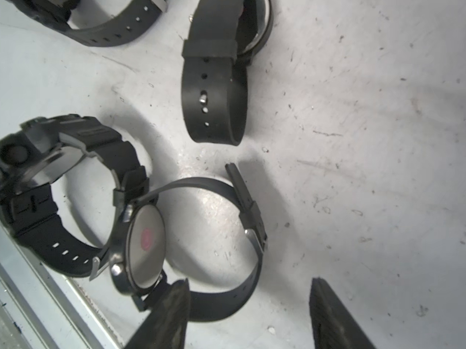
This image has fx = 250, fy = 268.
Where's the watch at x=233, y=18 relative to you, gripper frame, all three ways?
7 mm left, 89 mm up and 49 mm forward.
